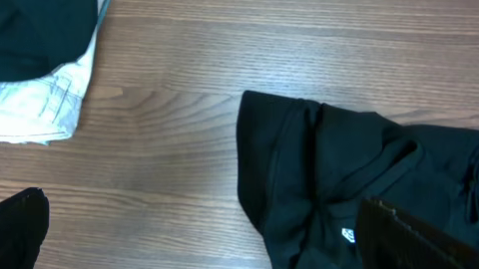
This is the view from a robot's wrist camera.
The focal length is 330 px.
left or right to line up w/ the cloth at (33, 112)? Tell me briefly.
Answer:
From what I can see, left.
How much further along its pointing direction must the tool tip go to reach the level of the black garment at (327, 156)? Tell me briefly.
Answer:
20.3 centimetres more.
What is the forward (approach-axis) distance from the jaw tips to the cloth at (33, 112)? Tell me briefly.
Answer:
Around 19.5 centimetres forward.
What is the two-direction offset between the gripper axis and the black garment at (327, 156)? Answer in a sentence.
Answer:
The alignment correction needed for the black garment at (327, 156) in the tool frame is 13.0 centimetres right and 13.7 centimetres down.
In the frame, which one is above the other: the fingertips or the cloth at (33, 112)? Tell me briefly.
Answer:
The cloth at (33, 112) appears above the fingertips in the frame.
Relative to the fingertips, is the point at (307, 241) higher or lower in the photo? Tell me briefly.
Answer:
The point at (307, 241) is lower in the photo.
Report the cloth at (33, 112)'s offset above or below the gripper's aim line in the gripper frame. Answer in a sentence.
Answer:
In gripper coordinates, the vertical correction needed to align with the cloth at (33, 112) is 7.9 centimetres down.
